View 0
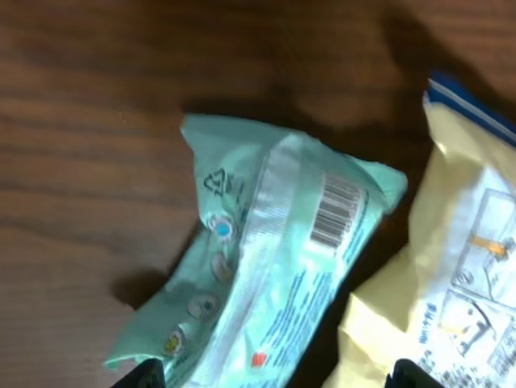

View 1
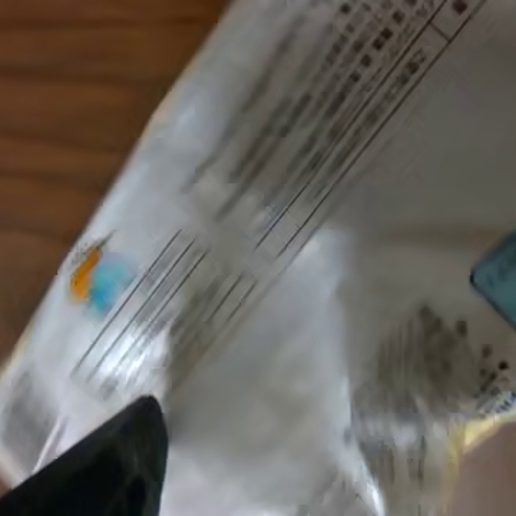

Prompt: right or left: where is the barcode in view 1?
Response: left

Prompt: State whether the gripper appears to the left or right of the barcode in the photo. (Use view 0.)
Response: left

